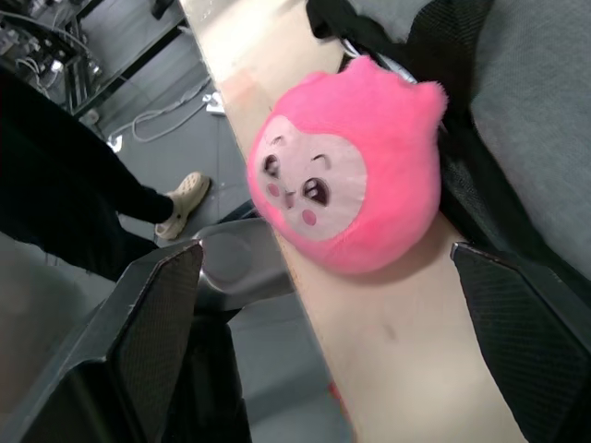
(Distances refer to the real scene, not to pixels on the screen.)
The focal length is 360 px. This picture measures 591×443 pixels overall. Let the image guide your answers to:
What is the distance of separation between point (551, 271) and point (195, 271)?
0.283 ft

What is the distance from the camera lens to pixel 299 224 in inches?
6.14

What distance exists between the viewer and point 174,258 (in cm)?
8.5

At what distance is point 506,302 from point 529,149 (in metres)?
0.068

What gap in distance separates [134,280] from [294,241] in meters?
0.096

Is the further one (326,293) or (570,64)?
(326,293)

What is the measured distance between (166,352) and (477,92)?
0.135m

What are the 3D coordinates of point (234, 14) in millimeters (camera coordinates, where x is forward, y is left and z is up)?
(314, 53, 178)

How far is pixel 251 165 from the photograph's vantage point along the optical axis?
177mm

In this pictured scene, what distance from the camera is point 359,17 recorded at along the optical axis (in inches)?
7.82

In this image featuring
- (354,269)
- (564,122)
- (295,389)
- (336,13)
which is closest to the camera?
(564,122)

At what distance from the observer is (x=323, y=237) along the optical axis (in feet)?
0.490

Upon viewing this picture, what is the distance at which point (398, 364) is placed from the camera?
159 mm

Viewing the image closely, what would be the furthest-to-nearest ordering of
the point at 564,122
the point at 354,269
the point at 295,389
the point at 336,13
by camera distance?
the point at 295,389, the point at 336,13, the point at 354,269, the point at 564,122

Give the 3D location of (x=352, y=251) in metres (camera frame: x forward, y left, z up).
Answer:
(0.146, -0.023, -0.013)

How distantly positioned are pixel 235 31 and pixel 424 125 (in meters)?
0.229

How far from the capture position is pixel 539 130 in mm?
118

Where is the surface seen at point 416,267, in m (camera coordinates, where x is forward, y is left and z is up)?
(0.170, -0.057, -0.023)

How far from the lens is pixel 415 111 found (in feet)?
0.445

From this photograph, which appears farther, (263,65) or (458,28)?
(263,65)

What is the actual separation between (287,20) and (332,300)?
0.712ft

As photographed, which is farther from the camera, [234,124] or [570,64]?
[234,124]

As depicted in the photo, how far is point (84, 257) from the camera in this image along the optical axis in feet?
2.600
